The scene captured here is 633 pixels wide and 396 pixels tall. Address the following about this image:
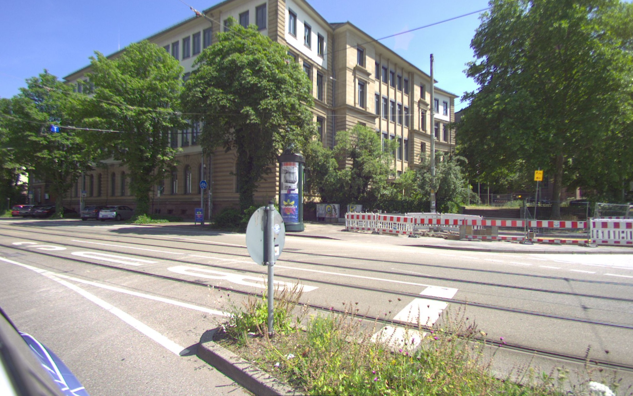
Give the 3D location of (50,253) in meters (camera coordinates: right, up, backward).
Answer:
(-8.34, -1.76, -10.51)

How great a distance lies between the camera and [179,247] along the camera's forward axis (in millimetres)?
11973

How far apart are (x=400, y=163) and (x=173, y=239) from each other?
33.2 m

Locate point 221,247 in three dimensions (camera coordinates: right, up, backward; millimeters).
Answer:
(-3378, -1841, -12287)

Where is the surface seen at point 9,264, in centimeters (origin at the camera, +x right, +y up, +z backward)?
(-786, -172, -857)

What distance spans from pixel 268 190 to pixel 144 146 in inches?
409

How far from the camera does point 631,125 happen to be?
74.1 ft

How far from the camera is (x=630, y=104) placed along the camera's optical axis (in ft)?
70.1

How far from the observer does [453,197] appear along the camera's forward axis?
24.0 meters

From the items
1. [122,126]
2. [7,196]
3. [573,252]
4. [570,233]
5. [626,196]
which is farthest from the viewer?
[7,196]

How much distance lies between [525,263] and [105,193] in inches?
1794

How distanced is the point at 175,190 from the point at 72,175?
14861 millimetres

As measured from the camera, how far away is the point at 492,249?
38.8ft

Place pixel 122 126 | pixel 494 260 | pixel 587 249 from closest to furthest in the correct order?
pixel 494 260 → pixel 587 249 → pixel 122 126

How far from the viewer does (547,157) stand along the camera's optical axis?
24726 mm

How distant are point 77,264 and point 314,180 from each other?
20450 mm

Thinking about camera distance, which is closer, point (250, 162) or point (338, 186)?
point (250, 162)

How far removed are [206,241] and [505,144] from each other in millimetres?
22081

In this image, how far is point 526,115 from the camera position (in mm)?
26393

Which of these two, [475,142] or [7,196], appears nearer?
[475,142]

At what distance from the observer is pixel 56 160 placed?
3338cm

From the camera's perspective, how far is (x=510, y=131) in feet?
80.7
